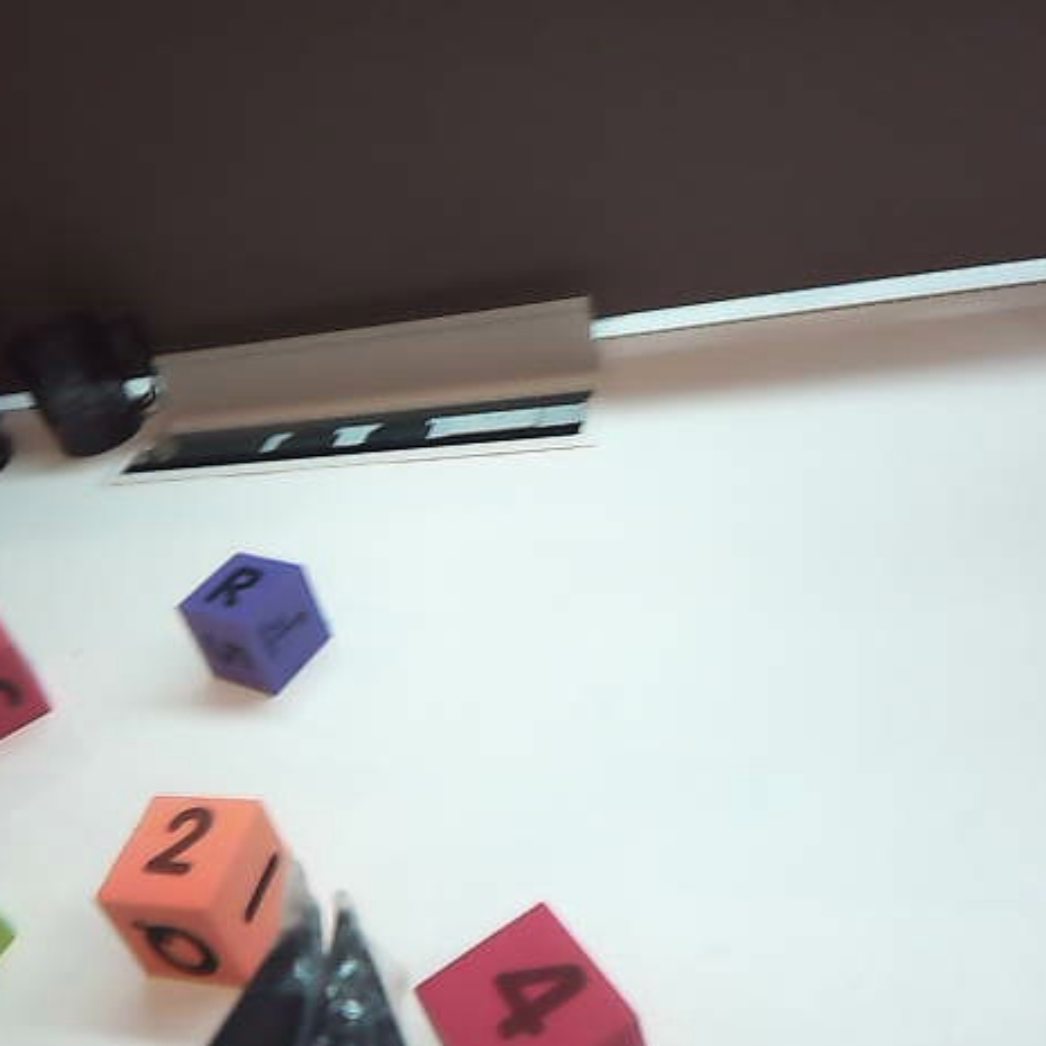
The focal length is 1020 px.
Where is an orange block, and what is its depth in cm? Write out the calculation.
Location: (194, 887)
Edges: (181, 978), (203, 799)
Span in the image = √((203 − 181)² + (978 − 799)²) = 180 px
Actual span ≈ 6.9 cm
Depth = focal length × actual span ÷ span in the image = 1020 × 6.9 ÷ 180 = 39.1 cm
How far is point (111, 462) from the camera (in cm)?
84.0
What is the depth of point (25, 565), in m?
0.73
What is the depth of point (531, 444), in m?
0.68
